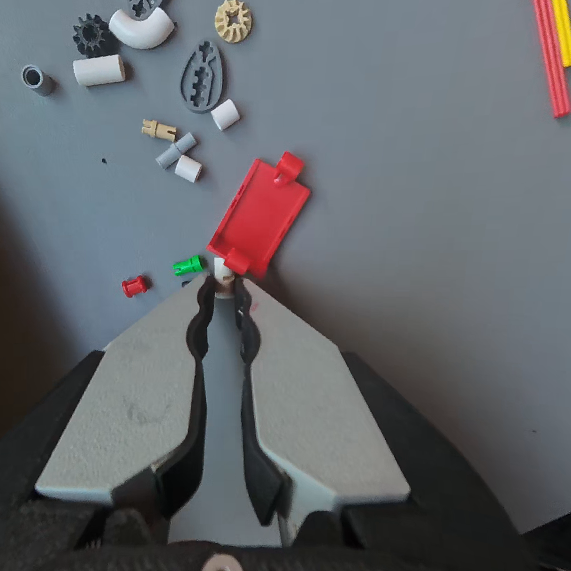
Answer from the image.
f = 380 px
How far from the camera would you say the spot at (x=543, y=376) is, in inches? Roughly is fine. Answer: Around 7 inches.
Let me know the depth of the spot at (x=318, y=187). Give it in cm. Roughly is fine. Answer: Around 15 centimeters.
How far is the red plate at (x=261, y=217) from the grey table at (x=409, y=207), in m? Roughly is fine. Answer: Around 0.06 meters.
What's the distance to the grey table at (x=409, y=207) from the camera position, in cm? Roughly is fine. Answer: Around 16 centimeters.
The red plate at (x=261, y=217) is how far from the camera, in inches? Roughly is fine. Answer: Around 6 inches.
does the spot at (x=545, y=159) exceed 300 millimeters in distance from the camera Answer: No.
